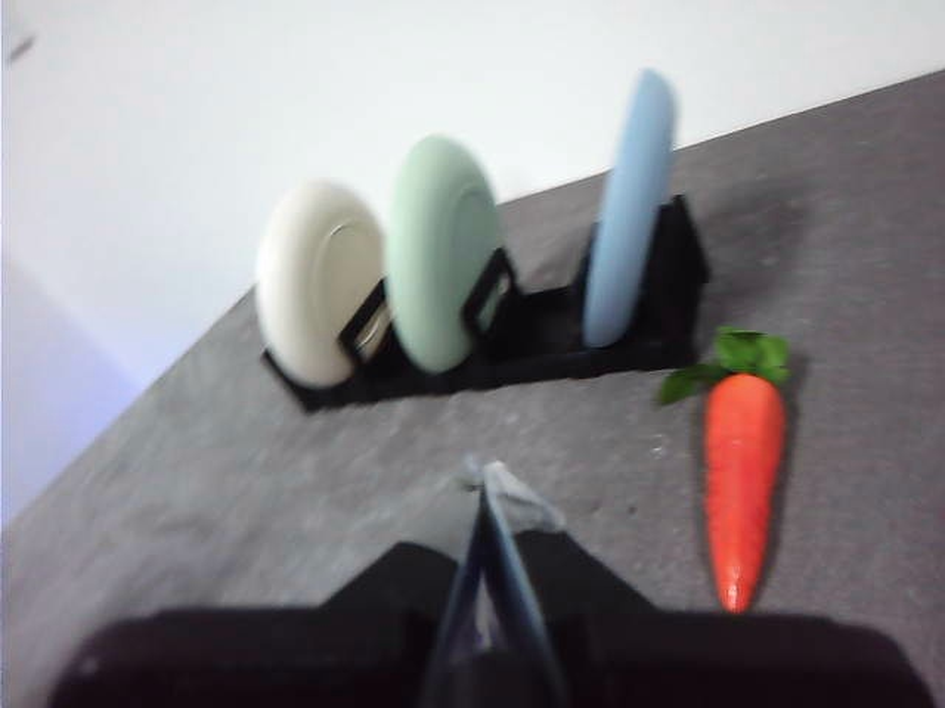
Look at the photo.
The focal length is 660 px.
EE vertical move in image to aim at the carrot at column 741, row 484:
down
forward gap from the gripper tips along the gripper's axis to the carrot at column 741, row 484:
183 mm
side shift to align with the carrot at column 741, row 484:
right: 135 mm
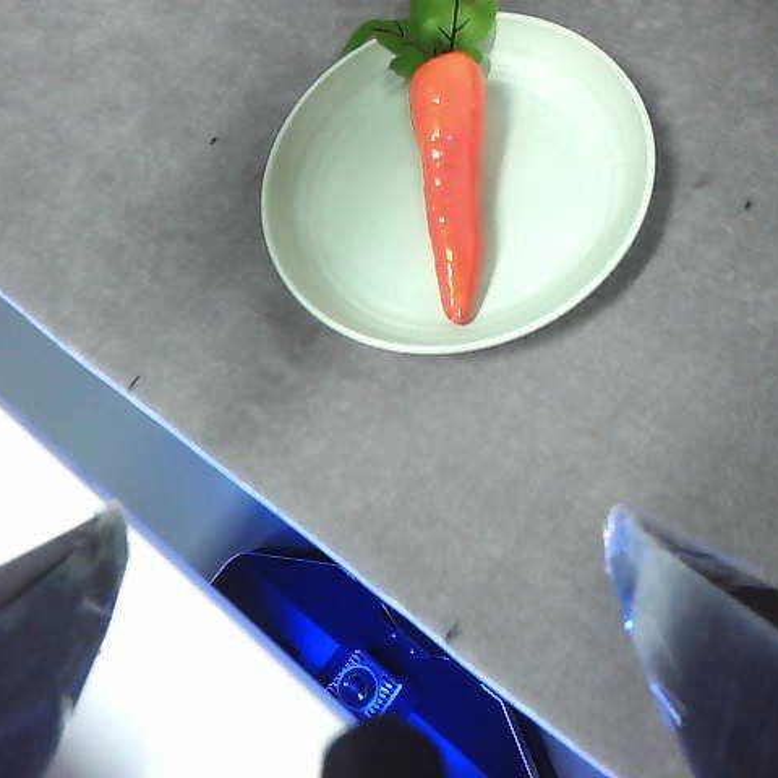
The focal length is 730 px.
EE vertical move in image to aim at the plate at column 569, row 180:
up
forward gap from the gripper tips along the gripper's axis to the plate:
276 mm
side shift to align with the plate:
right: 103 mm
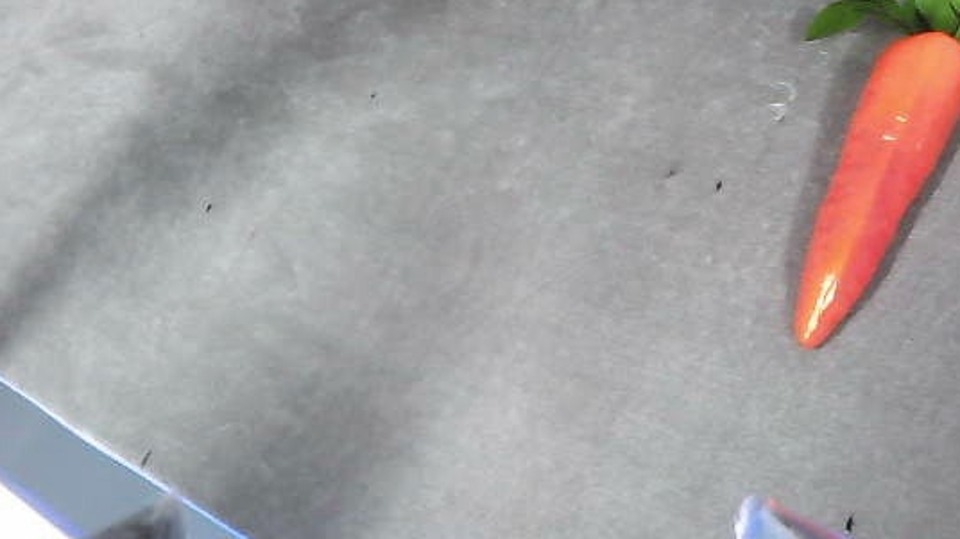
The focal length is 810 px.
EE vertical move in image to aim at the carrot at column 885, row 160:
up
forward gap from the gripper tips along the gripper's axis to the carrot at column 885, row 160:
221 mm
side shift to align with the carrot at column 885, row 160:
right: 169 mm
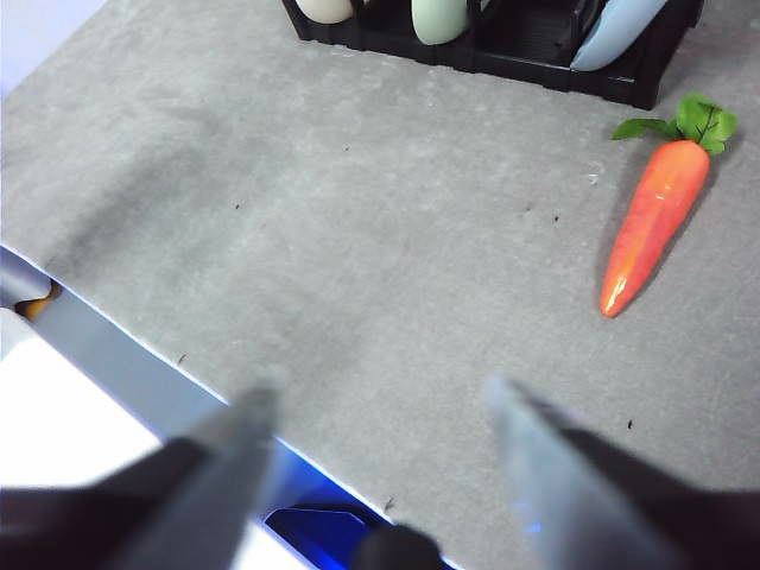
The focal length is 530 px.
forward gap from the gripper tips along the gripper's axis to the carrot at column 653, row 221:
244 mm
side shift to align with the carrot at column 653, row 221:
right: 182 mm
